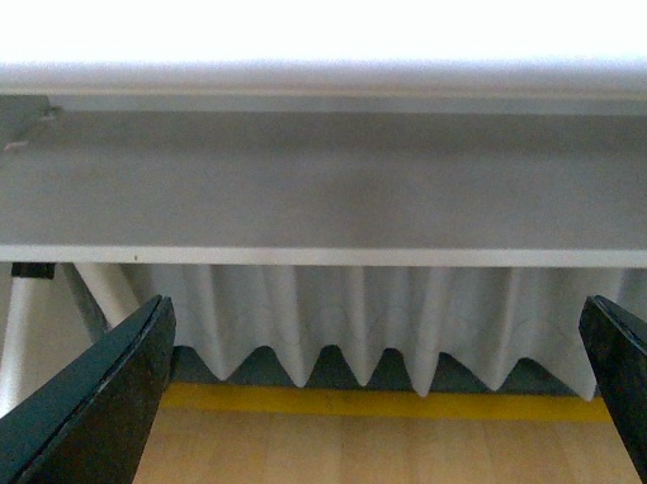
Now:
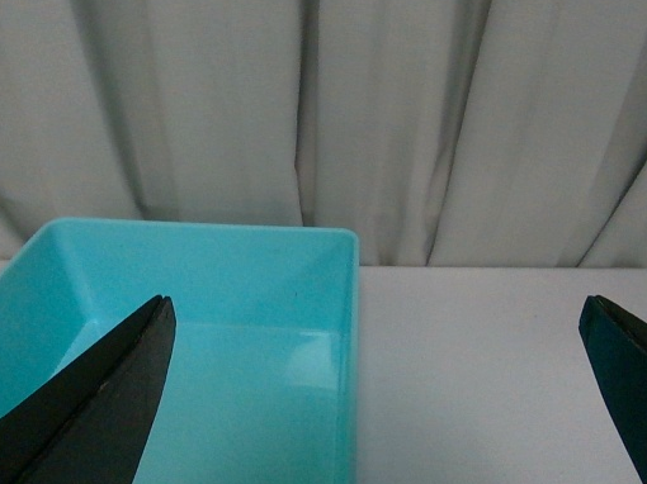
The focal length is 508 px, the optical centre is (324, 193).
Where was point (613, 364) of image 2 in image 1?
on the gripper
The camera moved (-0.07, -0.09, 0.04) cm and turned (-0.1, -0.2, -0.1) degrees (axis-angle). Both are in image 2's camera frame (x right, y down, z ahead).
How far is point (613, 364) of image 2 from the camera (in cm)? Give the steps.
In image 1: it moves with the camera, so can't triangulate
Estimated depth ≈ 9.0 cm
